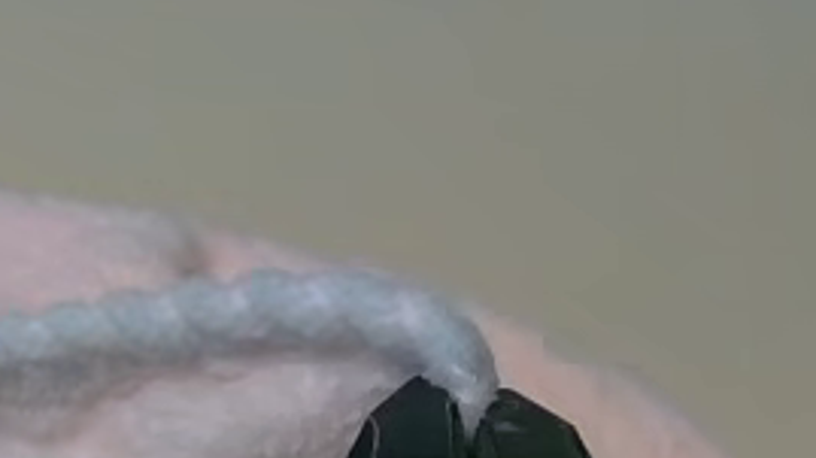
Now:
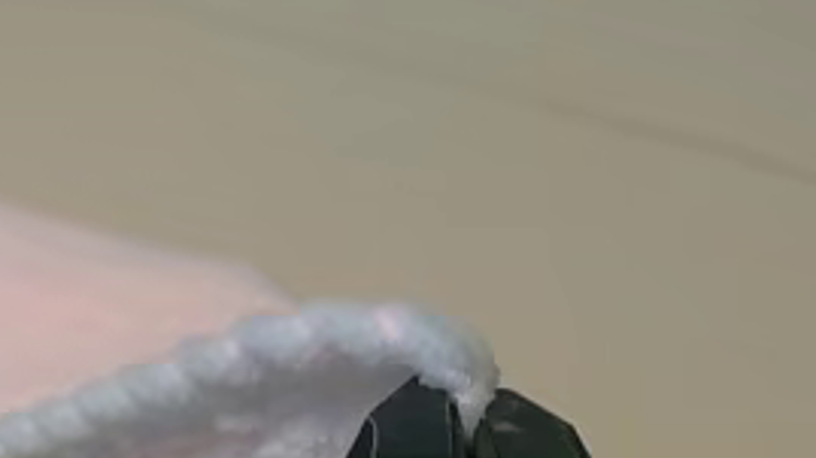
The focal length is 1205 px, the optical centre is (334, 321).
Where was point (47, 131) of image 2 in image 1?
out of view
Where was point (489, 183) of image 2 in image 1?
out of view
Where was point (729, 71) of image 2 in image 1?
out of view
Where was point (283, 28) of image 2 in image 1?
out of view
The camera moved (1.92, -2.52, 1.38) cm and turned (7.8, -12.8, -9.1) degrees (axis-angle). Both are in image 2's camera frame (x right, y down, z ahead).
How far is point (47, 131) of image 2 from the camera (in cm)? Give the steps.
Same point in image 1: out of view, so can't triangulate
Depth by eye ≈ 45.6 cm
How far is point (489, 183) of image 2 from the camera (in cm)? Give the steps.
Same point in image 1: out of view, so can't triangulate
Depth by eye ≈ 40.7 cm
